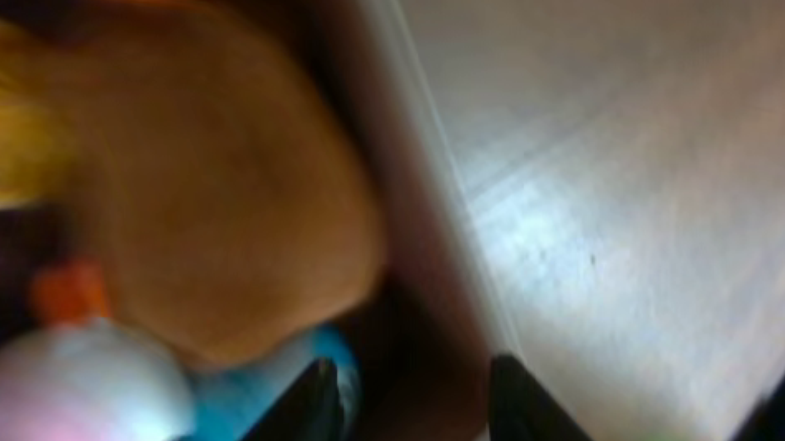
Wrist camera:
Query: What's the actual width across the brown plush?
Result: around 2.9 inches
